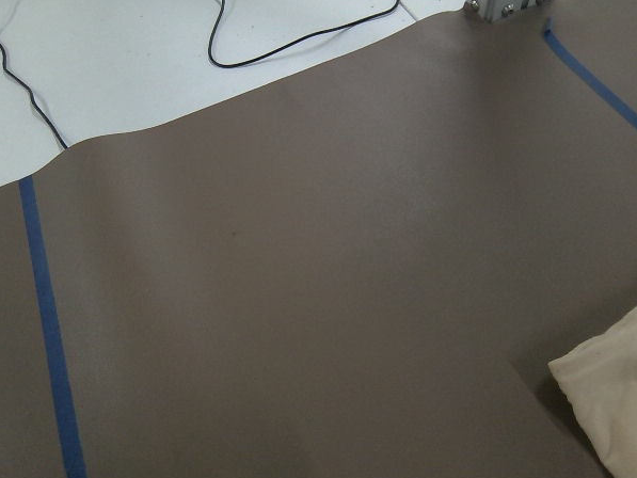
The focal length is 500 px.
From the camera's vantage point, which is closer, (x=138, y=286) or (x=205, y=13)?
(x=138, y=286)

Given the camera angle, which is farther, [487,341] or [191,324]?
[191,324]

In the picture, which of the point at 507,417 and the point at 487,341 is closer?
the point at 507,417

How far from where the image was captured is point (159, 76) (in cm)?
56.1

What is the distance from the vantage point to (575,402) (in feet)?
0.802

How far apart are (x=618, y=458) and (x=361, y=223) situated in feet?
0.589

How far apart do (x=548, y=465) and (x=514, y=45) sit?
0.299m

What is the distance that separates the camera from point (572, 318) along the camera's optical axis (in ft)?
0.876

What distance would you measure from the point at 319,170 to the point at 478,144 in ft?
0.357

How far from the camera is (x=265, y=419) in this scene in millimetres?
255

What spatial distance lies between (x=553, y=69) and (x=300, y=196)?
0.696 feet

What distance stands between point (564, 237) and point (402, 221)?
0.313 feet

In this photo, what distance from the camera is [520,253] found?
29.0 cm

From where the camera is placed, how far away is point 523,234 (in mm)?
296

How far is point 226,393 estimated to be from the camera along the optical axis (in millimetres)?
264

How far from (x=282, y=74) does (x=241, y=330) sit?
1.155 feet

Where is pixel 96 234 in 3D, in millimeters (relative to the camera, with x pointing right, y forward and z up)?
(-145, 325, 3)

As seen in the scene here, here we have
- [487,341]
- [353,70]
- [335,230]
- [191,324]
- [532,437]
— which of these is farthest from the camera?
[353,70]

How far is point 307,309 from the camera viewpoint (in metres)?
0.284

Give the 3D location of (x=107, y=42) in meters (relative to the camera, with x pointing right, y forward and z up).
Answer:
(-0.255, 0.602, 0.238)

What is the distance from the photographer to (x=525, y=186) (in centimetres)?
31.4

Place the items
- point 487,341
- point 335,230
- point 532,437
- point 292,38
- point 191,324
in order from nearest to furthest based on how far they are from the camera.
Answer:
1. point 532,437
2. point 487,341
3. point 191,324
4. point 335,230
5. point 292,38

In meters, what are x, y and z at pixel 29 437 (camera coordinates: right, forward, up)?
(-0.152, 0.261, -0.105)
